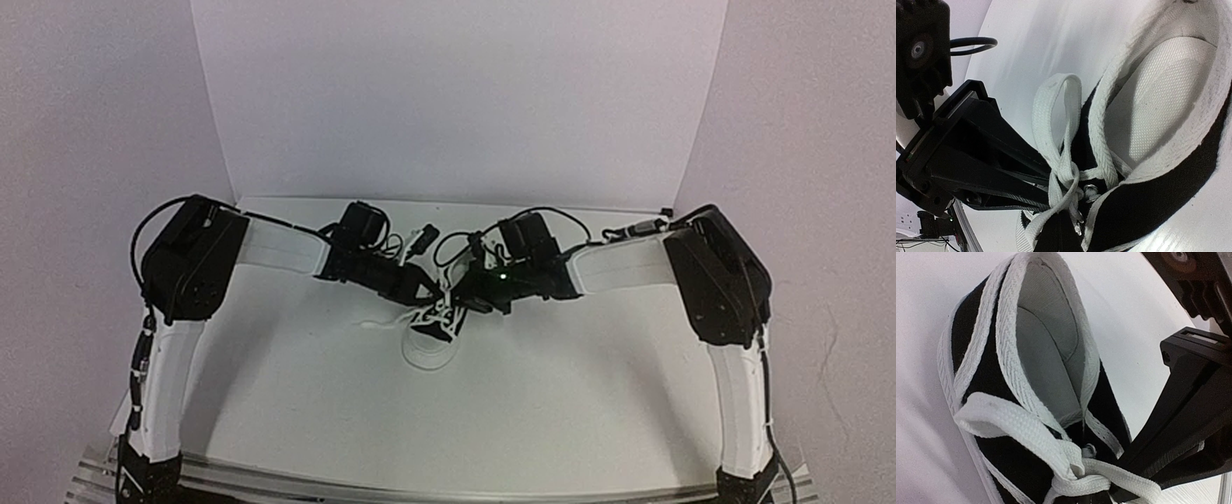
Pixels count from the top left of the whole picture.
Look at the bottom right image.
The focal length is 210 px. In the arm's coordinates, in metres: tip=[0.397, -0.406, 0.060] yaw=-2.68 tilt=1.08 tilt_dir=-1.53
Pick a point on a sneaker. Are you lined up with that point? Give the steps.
Sneaker: at (1011, 451)
Where the gripper would land if lowered straight down: (1039, 487)
Offset right in the image ≈ -0.039 m
Offset up in the image ≈ 0.015 m
Image right, in the arm's axes = (cos(yaw), sin(yaw)) = (cos(-2.68), sin(-2.68)) = (-0.895, -0.445)
Image up, in the arm's axes = (-sin(yaw), cos(yaw)) = (0.445, -0.895)
Move = offset right × image right + offset up × image up = -0.039 × (-0.895, -0.445) + 0.015 × (0.445, -0.895) = (0.042, 0.004) m
Target = tip + move = (0.397, -0.406) + (0.042, 0.004) = (0.439, -0.402) m
Length of the move = √(0.042² + 0.004²) = 0.042 m
Lined up (within 0.02 m)? 0.042 ≥ 0.02, so no
